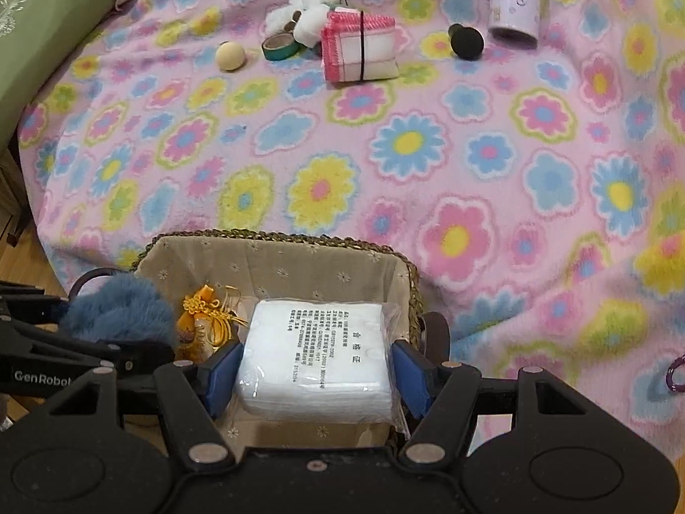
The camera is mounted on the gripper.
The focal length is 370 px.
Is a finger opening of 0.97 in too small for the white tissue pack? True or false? true
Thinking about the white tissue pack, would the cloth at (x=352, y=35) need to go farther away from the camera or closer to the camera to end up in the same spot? closer
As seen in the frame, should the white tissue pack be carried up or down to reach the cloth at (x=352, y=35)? up
